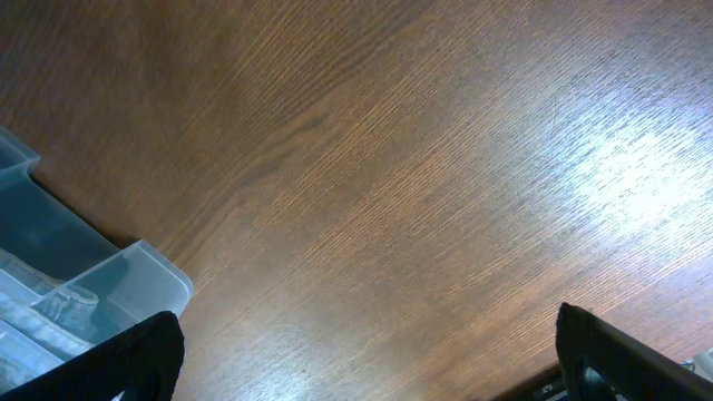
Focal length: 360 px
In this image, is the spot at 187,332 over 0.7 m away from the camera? no
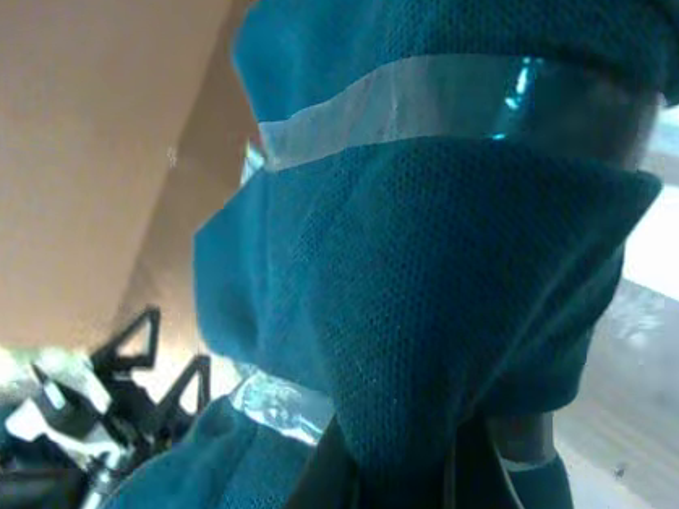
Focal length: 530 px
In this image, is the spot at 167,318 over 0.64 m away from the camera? yes
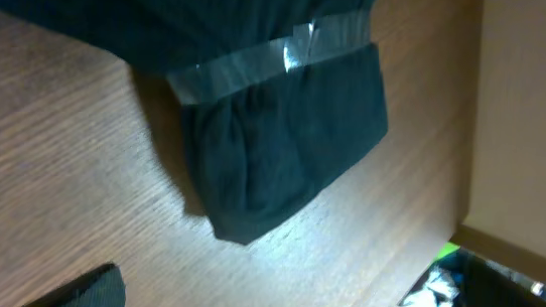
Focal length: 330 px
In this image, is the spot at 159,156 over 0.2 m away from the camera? no
